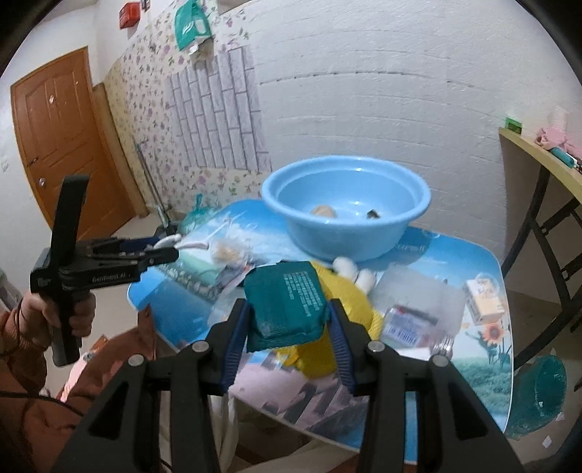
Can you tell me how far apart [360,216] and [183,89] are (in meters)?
1.12

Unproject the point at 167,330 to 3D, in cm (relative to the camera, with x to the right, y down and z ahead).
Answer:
(-16.2, 11.4, 25.1)

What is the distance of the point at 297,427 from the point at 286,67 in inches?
36.83

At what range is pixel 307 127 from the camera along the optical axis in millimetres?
754

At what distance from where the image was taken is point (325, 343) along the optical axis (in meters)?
0.17

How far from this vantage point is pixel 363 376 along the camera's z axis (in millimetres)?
64

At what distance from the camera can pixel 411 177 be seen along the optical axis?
0.32m

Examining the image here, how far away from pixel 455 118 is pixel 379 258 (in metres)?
0.58

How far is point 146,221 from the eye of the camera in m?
1.81

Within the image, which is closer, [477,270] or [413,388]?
[413,388]

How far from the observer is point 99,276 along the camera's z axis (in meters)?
0.14

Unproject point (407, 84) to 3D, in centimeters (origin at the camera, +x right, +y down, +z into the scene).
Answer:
(36.9, -49.6, 48.1)

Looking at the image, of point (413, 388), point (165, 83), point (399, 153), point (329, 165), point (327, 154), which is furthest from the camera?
point (165, 83)

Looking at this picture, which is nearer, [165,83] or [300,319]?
[300,319]

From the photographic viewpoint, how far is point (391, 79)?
49.8 cm

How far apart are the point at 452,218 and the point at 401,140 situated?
35.0 centimetres

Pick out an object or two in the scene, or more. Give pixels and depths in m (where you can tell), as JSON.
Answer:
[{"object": "teal packet", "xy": [286, 297], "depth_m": 0.122}, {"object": "small carton", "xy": [486, 295]}]

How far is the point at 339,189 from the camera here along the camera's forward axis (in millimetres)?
426
